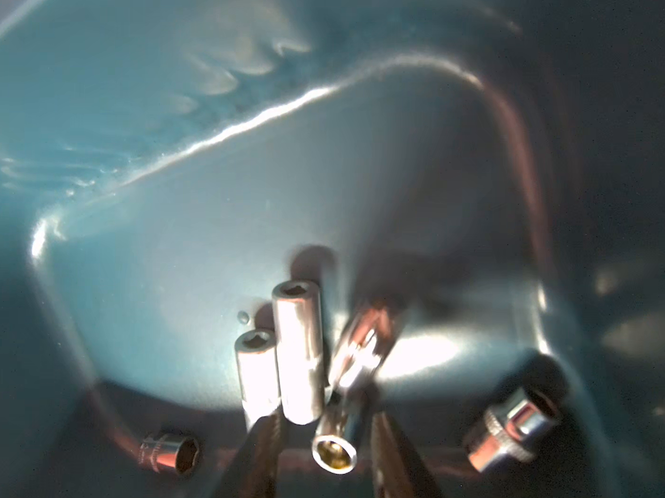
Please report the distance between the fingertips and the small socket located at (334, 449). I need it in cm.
about 1.9cm
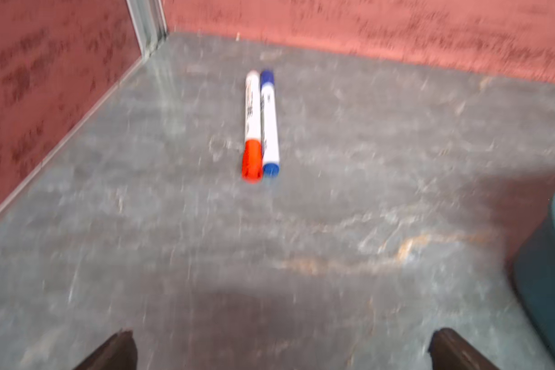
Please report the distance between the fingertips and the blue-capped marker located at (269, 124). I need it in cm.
about 22.1cm
